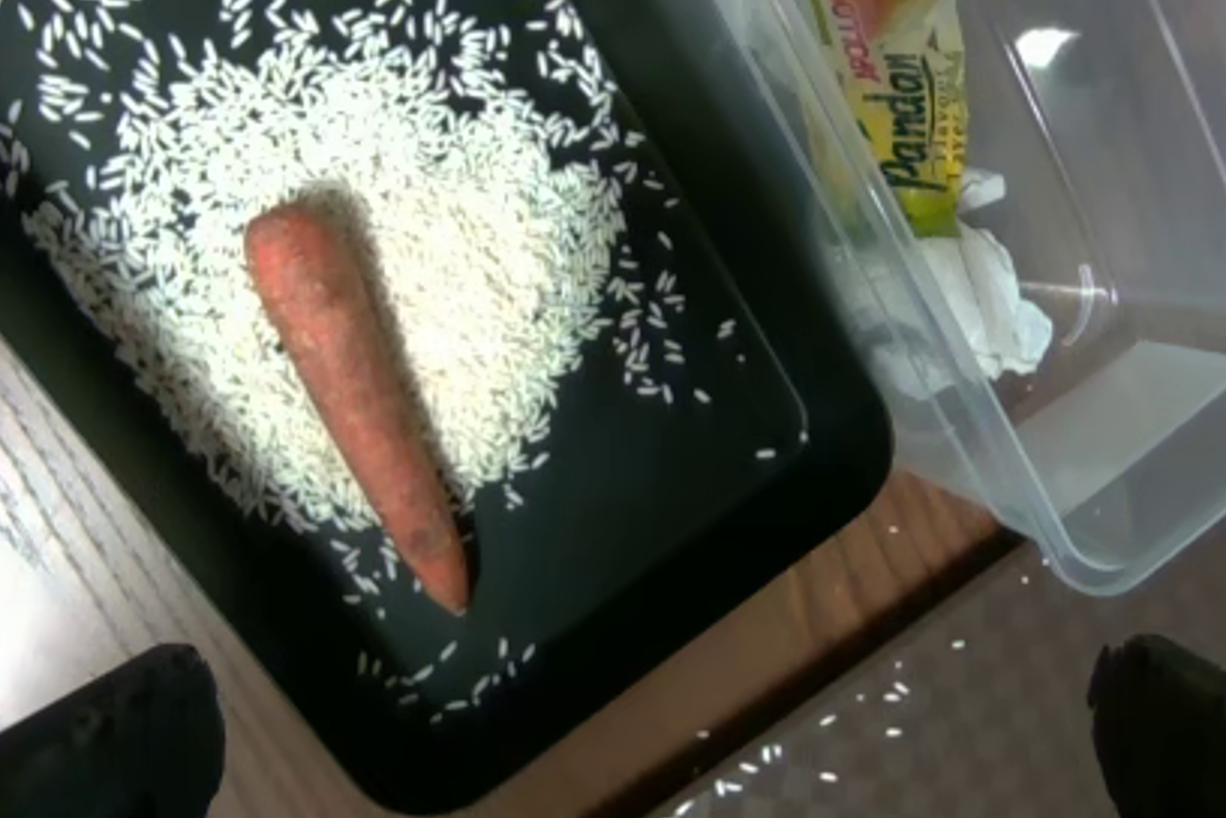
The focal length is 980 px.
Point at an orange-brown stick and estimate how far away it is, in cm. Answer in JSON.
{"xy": [359, 392], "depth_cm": 26.8}
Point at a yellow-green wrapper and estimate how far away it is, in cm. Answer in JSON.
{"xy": [887, 61], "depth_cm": 28.8}
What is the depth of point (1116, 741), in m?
0.089
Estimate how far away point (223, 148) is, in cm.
27.5
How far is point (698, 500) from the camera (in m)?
0.326
